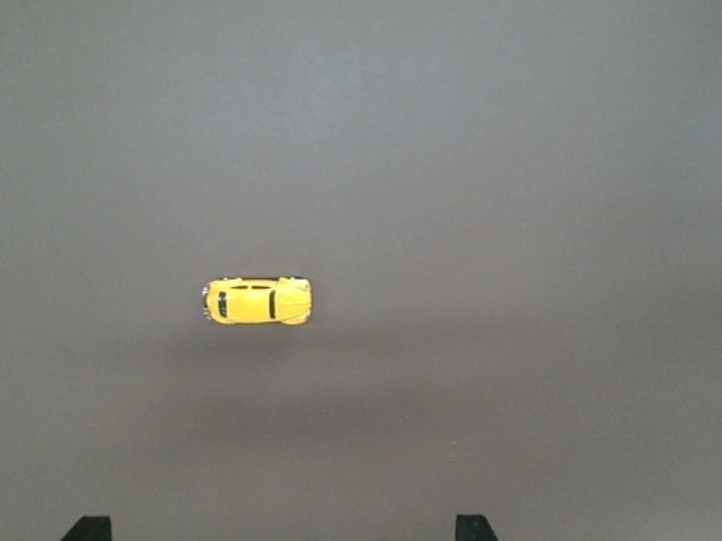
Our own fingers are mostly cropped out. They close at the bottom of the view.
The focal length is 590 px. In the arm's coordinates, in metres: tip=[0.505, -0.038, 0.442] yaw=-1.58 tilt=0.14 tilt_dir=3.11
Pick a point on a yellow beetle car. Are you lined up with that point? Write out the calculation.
Yellow beetle car: at (235, 301)
Spot straight below the gripper: (312, 265)
Gap right in the image ≈ -0.076 m
Gap up in the image ≈ -0.030 m
Image right, in the arm's axes = (cos(yaw), sin(yaw)) = (cos(-1.58), sin(-1.58)) = (-0.009, -1.000)
Image up, in the arm's axes = (-sin(yaw), cos(yaw)) = (1.000, -0.009)
Move = gap right × image right + gap up × image up = -0.076 × (-0.009, -1.000) + (-0.030) × (1.000, -0.009) = (-0.029, 0.076) m
Target = tip + move = (0.505, -0.038) + (-0.029, 0.076) = (0.476, 0.038) m
Length of the move = √((-0.029)² + 0.076²) = 0.081 m
Lined up (within 0.02 m)? 0.081 ≥ 0.02, so no
